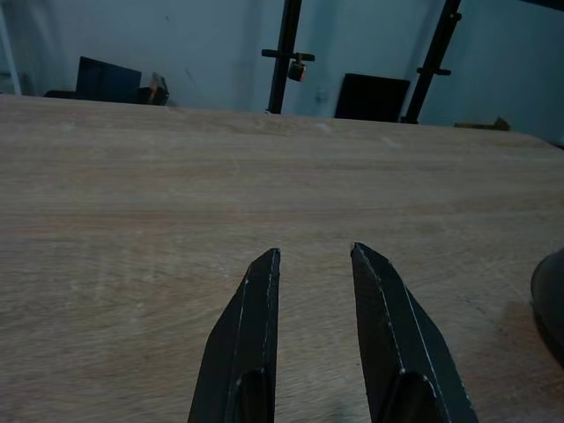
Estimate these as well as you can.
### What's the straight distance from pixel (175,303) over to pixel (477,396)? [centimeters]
17.0 cm.

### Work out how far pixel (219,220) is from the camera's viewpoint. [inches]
11.1 in.

